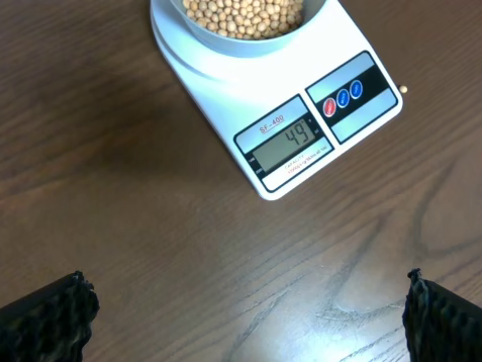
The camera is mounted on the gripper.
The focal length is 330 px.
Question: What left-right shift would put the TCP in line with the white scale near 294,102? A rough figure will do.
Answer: Right: 3 centimetres.

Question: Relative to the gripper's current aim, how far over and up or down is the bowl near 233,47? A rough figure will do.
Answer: Left: 1 centimetre; up: 6 centimetres.

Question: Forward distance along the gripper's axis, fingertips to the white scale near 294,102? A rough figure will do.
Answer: 20 centimetres.

